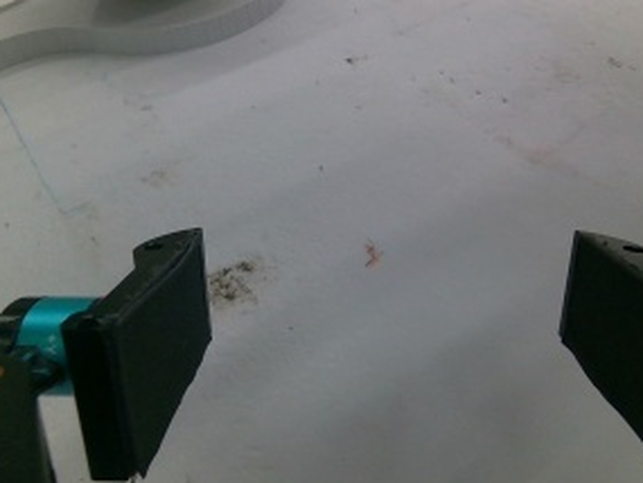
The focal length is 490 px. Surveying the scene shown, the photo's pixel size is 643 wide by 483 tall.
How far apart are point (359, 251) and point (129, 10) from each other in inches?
9.40

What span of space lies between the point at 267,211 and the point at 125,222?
6.1 cm

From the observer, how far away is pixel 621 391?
0.084 meters

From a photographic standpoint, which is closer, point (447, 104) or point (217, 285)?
point (217, 285)

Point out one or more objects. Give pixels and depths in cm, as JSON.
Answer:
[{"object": "stained white mat", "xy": [425, 134], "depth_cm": 23.9}]

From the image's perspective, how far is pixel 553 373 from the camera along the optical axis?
0.507 feet

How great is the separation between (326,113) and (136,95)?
0.360 feet

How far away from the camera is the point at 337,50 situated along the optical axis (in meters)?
0.301

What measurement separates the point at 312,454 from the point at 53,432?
0.248 feet

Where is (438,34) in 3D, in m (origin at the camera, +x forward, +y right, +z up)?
(0.308, 0.076, 0.133)

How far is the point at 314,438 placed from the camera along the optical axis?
14.6 centimetres

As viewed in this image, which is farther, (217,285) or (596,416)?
(217,285)

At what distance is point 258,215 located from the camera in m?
0.208

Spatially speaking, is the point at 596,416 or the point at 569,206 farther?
the point at 569,206

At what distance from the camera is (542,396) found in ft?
0.492

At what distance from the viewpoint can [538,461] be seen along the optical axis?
5.42 inches

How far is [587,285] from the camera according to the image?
95mm

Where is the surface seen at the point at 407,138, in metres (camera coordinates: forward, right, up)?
(0.238, 0.042, 0.051)
